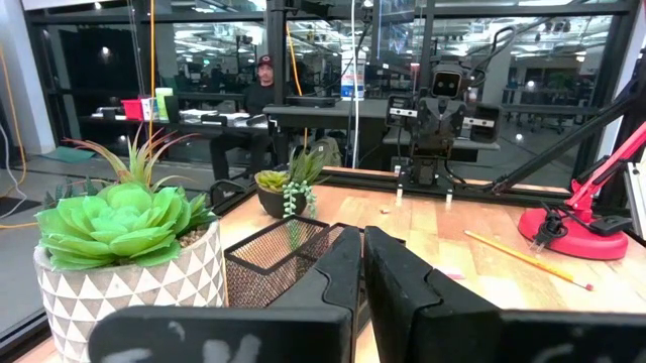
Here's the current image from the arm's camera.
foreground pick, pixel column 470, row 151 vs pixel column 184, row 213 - pixel column 184, row 213
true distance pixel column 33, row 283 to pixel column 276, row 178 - 189 centimeters
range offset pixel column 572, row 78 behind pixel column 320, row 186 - 241 centimeters
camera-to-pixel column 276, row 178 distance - 58 centimeters
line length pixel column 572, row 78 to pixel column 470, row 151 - 312 centimeters
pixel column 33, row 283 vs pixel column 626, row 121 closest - pixel column 626, row 121
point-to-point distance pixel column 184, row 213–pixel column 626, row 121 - 75 centimeters
